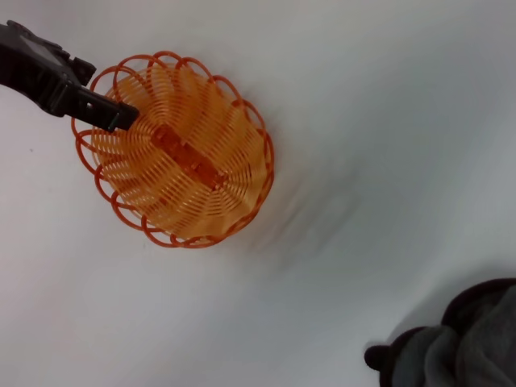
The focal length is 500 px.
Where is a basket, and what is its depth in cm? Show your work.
Pixel: (181, 153)
Edge pixels: (113, 66), (239, 231)
Apparent span = sqrt((239 - 113)^2 + (231 - 66)^2) = 208 px
Actual span ≈ 15.5 cm
Depth = focal length * actual span / apparent span = 500 * 15.5 / 208 = 37.3 cm
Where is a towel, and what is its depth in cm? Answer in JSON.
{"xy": [463, 346], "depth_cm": 27.1}
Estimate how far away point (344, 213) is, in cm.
34.8
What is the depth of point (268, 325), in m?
0.354
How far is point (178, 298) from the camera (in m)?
0.367
